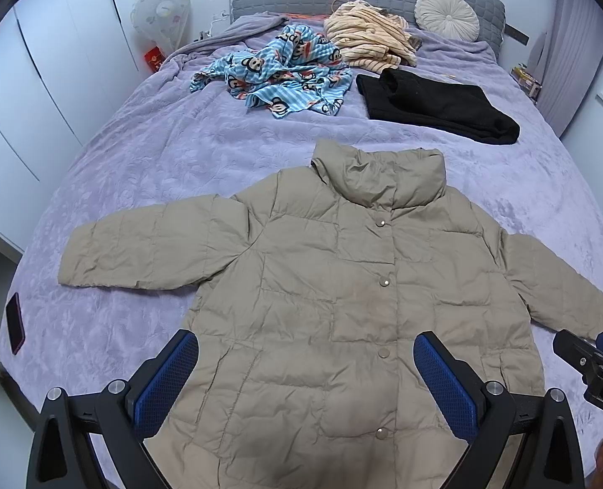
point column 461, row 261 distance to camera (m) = 0.352
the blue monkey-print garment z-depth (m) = 0.608
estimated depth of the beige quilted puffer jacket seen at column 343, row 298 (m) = 0.342
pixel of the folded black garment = column 435, row 107
